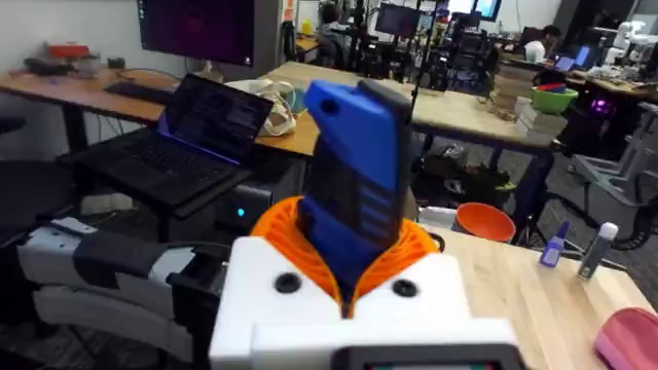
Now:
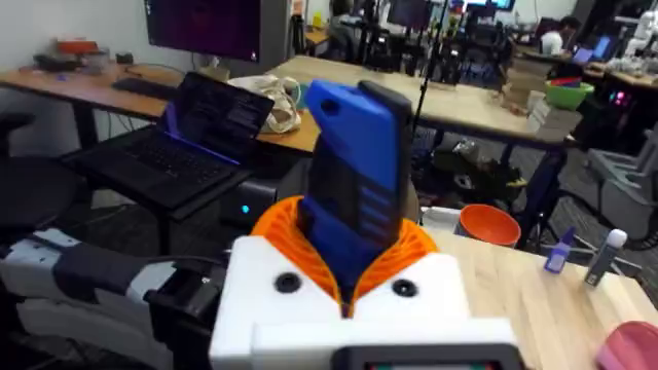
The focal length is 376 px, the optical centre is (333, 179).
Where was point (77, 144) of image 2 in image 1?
[67, 148]
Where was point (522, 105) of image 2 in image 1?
[510, 110]
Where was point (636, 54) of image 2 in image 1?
[616, 63]
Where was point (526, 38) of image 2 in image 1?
[510, 47]
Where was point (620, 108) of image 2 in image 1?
[601, 115]
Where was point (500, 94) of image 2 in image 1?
[487, 99]
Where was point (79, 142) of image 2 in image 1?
[68, 146]
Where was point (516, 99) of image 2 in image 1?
[503, 104]
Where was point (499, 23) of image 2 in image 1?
[483, 32]
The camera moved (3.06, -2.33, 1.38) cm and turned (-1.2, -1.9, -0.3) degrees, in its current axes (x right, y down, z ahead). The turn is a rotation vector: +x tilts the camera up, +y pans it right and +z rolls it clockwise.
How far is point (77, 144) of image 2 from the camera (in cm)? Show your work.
In image 1: (67, 148)
Lens distortion: small
Without the rotation = (67, 148) rotated by (1.2, 1.9, 0.3) degrees = (85, 140)
Disparity in x = 85 - 77 = 8 px, too small to triangulate
Depth by eye ≈ 214.6 cm
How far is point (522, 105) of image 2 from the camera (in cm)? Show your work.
In image 1: (510, 110)
Lens distortion: small
Without the rotation = (510, 110) rotated by (1.2, 1.9, 0.3) degrees = (527, 102)
Disparity in x = 527 - 522 = 5 px, too small to triangulate
Depth by eye ≈ 247.0 cm
